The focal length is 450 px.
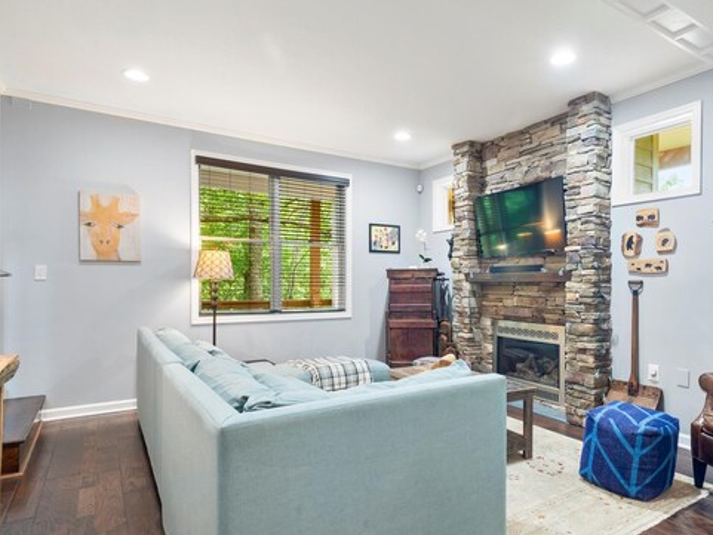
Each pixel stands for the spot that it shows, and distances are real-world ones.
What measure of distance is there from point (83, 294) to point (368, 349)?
291cm

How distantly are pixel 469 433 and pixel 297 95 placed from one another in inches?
122

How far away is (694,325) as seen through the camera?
116 inches

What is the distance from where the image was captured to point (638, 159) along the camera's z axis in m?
3.50

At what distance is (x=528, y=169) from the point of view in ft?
14.0

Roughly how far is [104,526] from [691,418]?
144 inches

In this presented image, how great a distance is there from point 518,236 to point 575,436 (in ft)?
6.18

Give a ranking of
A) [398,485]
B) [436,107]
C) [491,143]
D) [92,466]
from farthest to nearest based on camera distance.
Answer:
[491,143] → [436,107] → [92,466] → [398,485]

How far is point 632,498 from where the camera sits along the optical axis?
2.20 metres

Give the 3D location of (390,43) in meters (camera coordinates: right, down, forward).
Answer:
(0.23, -1.43, 2.91)

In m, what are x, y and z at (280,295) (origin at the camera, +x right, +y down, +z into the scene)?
(-0.81, 0.32, 5.03)

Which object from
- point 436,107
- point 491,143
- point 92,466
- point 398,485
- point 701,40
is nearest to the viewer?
point 398,485

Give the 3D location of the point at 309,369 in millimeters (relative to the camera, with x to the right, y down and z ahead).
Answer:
(-302, 680, 2981)

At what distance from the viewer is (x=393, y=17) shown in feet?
8.61

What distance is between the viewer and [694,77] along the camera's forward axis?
3.04 meters

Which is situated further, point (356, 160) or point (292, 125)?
point (356, 160)

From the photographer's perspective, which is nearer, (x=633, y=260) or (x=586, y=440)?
(x=586, y=440)

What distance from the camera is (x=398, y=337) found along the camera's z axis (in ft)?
16.6

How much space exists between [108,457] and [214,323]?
151cm

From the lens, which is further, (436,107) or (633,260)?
(436,107)

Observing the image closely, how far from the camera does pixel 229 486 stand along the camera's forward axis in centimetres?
116

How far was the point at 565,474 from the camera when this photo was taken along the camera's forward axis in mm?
2534

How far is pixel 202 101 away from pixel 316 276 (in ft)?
7.05
